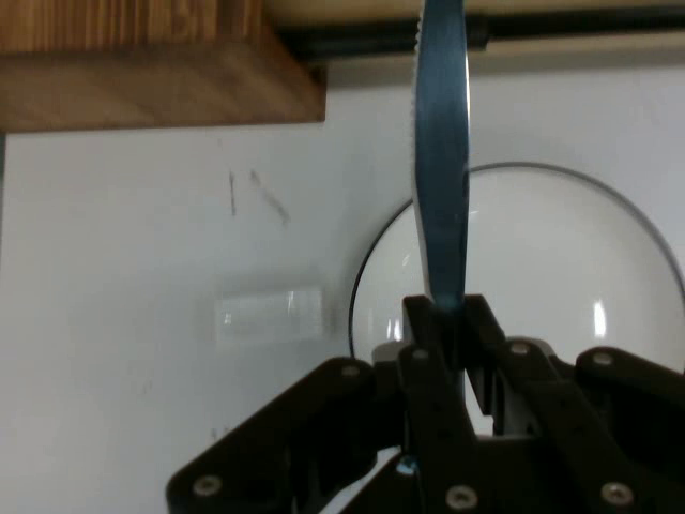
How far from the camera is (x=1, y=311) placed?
46.8 cm

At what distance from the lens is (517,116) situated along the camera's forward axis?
40.4 cm

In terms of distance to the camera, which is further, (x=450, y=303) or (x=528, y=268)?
(x=528, y=268)

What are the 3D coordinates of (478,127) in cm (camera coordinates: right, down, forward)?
(8.5, -8.1, 40.8)

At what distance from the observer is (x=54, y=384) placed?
453 millimetres

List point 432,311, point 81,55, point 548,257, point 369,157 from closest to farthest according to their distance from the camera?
point 432,311, point 81,55, point 548,257, point 369,157

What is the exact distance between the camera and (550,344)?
38.4 cm

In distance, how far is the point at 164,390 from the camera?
1.423ft

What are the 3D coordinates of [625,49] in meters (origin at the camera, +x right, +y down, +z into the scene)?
(0.170, -0.125, 0.395)

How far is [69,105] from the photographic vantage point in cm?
40.0

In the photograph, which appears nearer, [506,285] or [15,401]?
[506,285]

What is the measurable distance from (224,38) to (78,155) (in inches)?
8.57

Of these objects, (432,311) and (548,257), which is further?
(548,257)

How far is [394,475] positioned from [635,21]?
0.304 meters

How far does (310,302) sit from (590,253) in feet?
0.549

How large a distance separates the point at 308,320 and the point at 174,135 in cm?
16.5

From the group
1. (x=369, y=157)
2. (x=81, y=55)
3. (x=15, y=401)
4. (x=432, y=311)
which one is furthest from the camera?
(x=15, y=401)

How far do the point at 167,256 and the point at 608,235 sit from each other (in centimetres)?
28.1

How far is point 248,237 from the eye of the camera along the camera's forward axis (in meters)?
0.432

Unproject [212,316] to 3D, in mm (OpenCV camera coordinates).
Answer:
(-87, 40, 431)

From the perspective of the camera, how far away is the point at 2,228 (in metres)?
0.475

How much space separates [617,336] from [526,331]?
0.050m

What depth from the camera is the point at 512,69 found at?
407 millimetres
